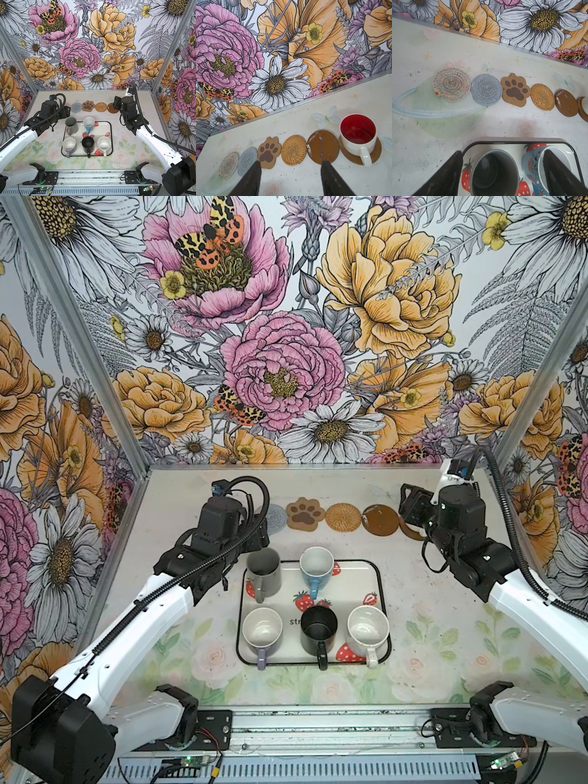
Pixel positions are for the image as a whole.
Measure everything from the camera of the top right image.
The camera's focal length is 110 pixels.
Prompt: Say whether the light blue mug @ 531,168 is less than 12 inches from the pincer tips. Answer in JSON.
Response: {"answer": true}

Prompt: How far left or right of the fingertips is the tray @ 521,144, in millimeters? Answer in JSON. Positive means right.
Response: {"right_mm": 52}

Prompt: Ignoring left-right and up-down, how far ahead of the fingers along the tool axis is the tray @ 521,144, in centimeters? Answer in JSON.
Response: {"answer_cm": 16.0}

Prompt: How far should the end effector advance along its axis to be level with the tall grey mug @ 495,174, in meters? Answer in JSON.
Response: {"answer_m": 0.097}

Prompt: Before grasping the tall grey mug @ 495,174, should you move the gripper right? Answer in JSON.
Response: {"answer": false}

